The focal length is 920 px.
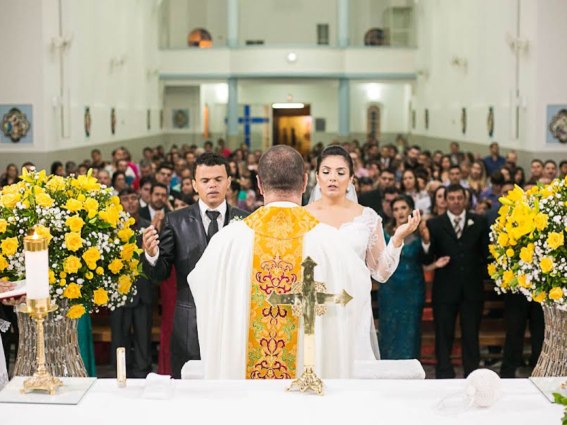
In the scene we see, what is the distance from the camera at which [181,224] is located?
564cm

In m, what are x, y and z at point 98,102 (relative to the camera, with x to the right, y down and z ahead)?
(-4.38, -2.61, 21.90)

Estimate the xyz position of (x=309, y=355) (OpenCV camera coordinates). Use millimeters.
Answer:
(102, 562, 3634)

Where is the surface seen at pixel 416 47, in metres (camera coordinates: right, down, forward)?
(4.50, -5.59, 31.25)

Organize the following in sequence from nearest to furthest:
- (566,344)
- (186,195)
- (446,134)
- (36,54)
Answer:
1. (566,344)
2. (186,195)
3. (36,54)
4. (446,134)

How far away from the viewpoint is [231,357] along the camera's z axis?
4.29m

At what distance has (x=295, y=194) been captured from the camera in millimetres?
4328

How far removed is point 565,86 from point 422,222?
9.98 m

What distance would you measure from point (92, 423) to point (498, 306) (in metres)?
6.25

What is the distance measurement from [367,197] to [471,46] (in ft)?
50.1

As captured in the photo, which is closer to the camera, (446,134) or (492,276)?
(492,276)

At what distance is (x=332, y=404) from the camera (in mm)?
3530

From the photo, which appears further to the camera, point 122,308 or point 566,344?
point 122,308

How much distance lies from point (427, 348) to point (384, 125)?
27036 mm

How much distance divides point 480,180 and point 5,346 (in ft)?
30.0

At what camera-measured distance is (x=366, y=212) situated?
5962 millimetres

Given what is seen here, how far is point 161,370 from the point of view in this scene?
7.23 metres

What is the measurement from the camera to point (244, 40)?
3557 centimetres

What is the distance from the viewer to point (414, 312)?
8.21m

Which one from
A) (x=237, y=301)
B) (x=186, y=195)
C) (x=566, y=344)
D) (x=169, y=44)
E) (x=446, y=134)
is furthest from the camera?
(x=169, y=44)

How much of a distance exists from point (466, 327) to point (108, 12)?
17.1 metres

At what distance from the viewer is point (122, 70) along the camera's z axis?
2520 centimetres
